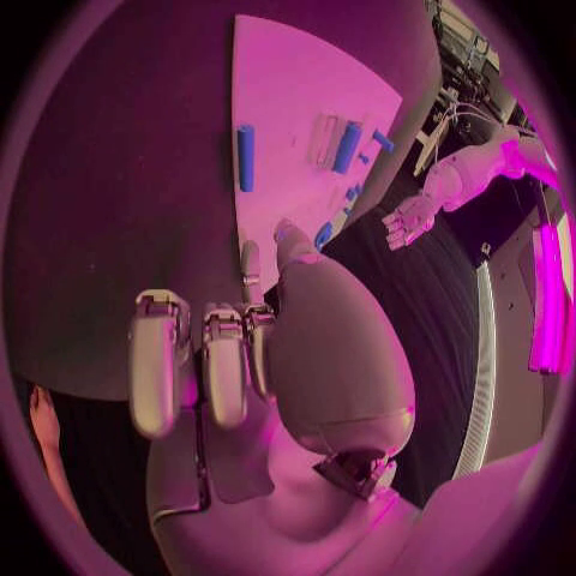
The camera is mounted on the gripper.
Which one is closer up, point [313, 185] or point [327, 163]?
(1) point [327, 163]
(2) point [313, 185]
1

Which one is closer up, point [268, 274] or point [261, 175]?
(1) point [268, 274]
(2) point [261, 175]
2

How far does point [372, 135] lie from the point of view of this shot?
(1) 23.2 cm
(2) 52.1 cm
(3) 34.7 cm
(4) 15.4 cm
1

Estimate the distance between the camera and point [229, 280].
(1) 26.9 cm
(2) 13.6 cm
1

Determine whether point [305, 215] is located at a distance greater than 40 cm from the camera.
(1) Yes
(2) No
2

